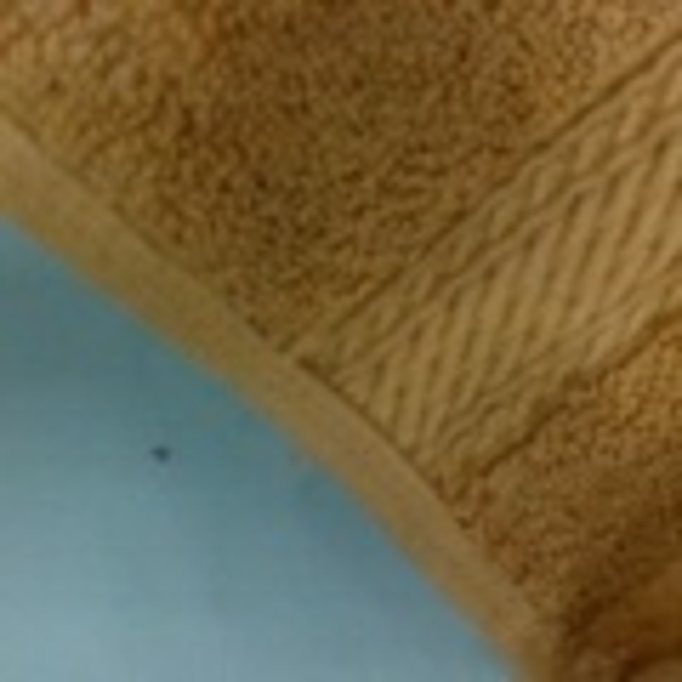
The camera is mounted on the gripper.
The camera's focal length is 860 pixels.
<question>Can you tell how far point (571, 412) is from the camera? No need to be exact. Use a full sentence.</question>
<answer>Looking through the camera, point (571, 412) is about 113 mm away.</answer>
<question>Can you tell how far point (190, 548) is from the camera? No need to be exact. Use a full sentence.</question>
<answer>Looking through the camera, point (190, 548) is about 131 mm away.</answer>
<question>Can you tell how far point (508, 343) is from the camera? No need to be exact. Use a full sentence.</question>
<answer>Looking through the camera, point (508, 343) is about 109 mm away.</answer>
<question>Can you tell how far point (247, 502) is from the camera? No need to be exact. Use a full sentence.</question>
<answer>Looking through the camera, point (247, 502) is about 130 mm away.</answer>
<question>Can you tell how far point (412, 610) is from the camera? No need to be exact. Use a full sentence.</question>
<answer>Looking through the camera, point (412, 610) is about 140 mm away.</answer>
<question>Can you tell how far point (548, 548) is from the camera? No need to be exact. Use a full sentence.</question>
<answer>Looking through the camera, point (548, 548) is about 118 mm away.</answer>
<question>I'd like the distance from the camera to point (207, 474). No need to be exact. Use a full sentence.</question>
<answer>Measured from the camera, point (207, 474) is 128 mm away.</answer>
